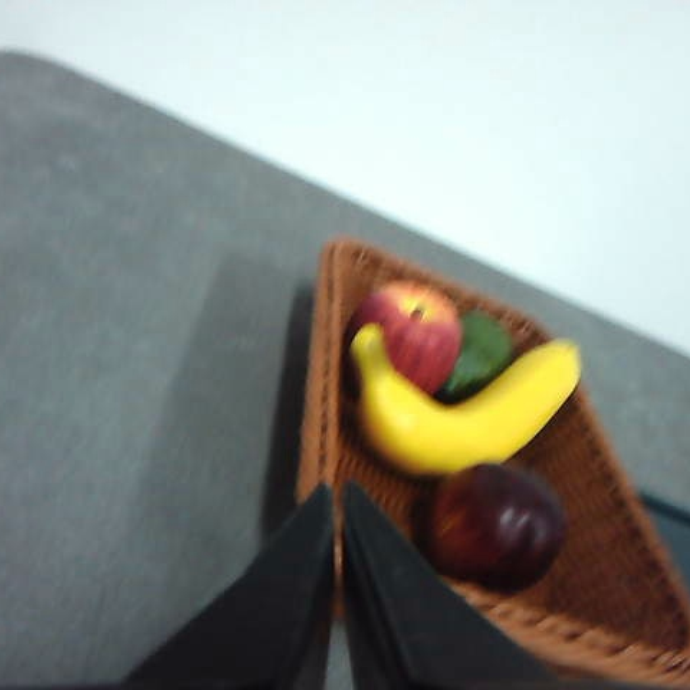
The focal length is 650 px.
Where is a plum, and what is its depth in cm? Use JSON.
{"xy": [496, 523], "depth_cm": 29.9}
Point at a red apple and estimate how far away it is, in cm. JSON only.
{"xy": [411, 328], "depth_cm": 37.1}
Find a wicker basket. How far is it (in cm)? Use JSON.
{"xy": [615, 604], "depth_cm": 32.1}
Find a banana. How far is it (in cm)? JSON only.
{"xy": [472, 416], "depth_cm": 36.6}
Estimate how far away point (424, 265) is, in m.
0.686
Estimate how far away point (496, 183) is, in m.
0.724
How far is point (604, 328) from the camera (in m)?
0.781
